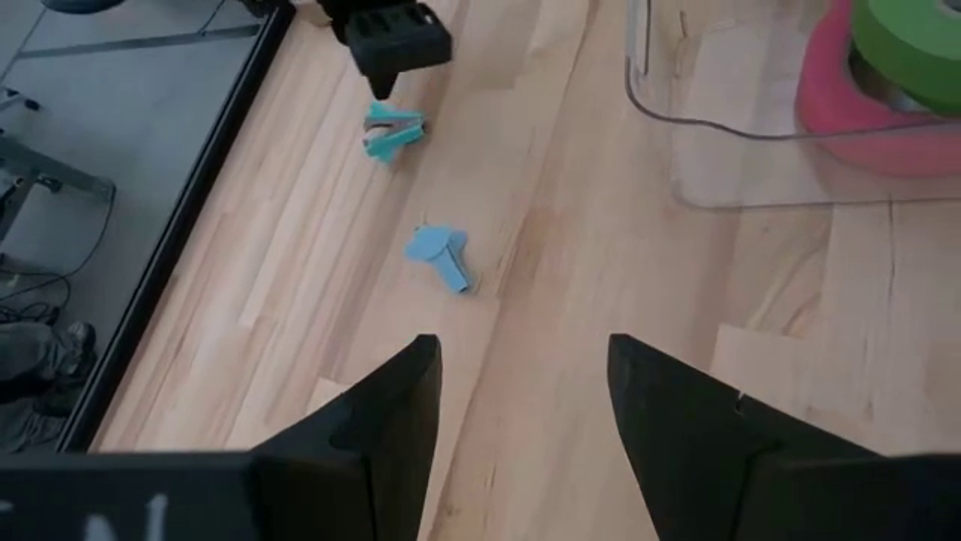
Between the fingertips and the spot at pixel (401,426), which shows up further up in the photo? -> the fingertips
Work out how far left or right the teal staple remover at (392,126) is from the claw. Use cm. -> 9.4 cm to the left
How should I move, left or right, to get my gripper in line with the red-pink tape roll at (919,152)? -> right
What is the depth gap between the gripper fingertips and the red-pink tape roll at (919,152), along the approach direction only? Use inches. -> 6.2 in
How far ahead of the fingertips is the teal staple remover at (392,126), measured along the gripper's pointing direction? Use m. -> 0.359 m
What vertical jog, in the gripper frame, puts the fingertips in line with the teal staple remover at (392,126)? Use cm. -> 3.2 cm up
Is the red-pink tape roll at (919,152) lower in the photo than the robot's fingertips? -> no
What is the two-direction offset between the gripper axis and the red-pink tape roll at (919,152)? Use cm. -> 21.1 cm to the right, 3.0 cm up
